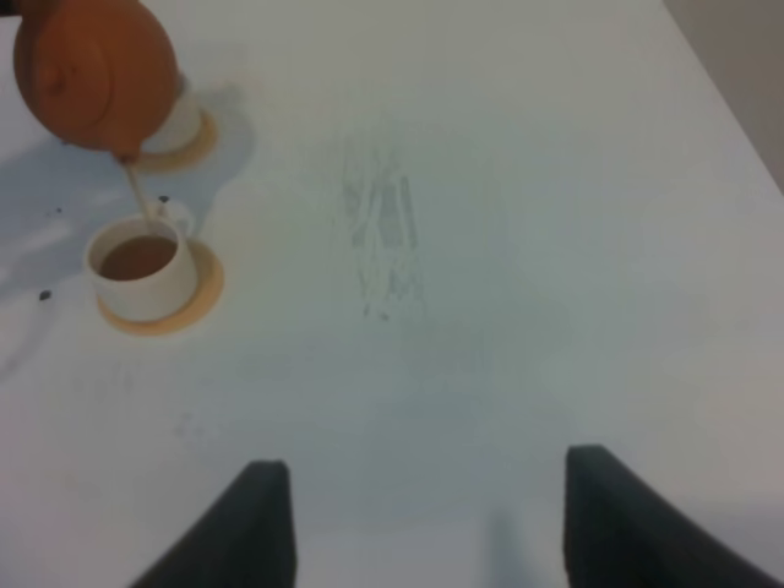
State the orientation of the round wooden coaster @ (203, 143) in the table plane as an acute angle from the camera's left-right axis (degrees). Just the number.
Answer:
51
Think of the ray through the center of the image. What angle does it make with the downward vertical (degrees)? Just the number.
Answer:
38
